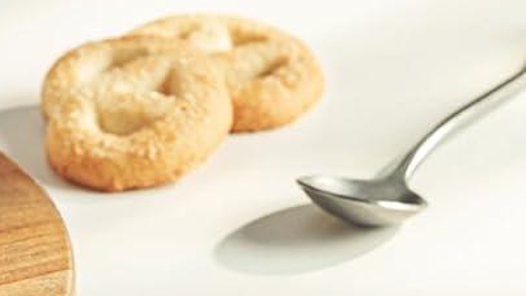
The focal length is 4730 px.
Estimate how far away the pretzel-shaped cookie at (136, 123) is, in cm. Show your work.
Edges: (40, 112), (232, 112)
Physical size ≈ 4.6 cm
Size in pixels = 232 − 40 = 192 px
Depth = focal length × physical size / size in pixels = 4730 × 4.6 / 192 = 113.3 cm
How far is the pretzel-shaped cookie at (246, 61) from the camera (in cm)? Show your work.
Edges: (175, 14), (281, 129)
Physical size ≈ 3.8 cm
Size in pixels = √((281 − 175)² + (129 − 14)²) = 156 px
Depth = focal length × physical size / size in pixels = 4730 × 3.8 / 156 = 115.2 cm
